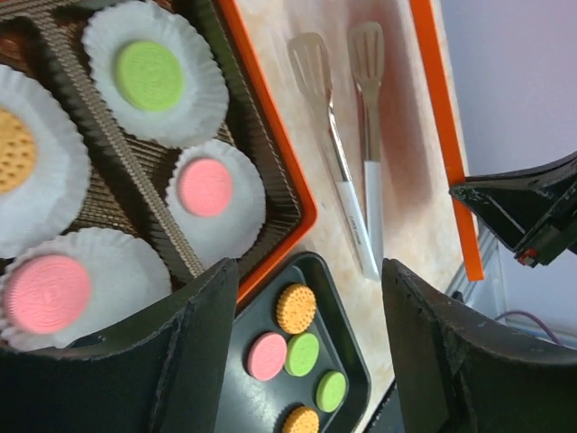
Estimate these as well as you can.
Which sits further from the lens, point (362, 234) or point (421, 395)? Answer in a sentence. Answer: Between point (421, 395) and point (362, 234), the object deeper in the scene is point (362, 234).
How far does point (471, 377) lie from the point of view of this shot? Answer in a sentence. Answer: From where the picture was taken, point (471, 377) is about 6.6 cm away.
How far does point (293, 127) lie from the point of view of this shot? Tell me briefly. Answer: Judging by eye, point (293, 127) is 37.6 cm from the camera.
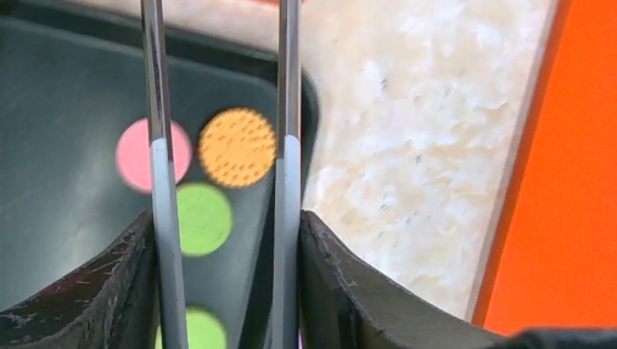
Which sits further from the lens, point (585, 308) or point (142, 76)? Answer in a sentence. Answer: Between point (142, 76) and point (585, 308), the object deeper in the scene is point (585, 308).
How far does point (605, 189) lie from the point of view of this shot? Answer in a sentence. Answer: From where the picture was taken, point (605, 189) is about 41.6 cm away.
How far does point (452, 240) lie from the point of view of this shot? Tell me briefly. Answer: Judging by eye, point (452, 240) is 38.2 cm from the camera.
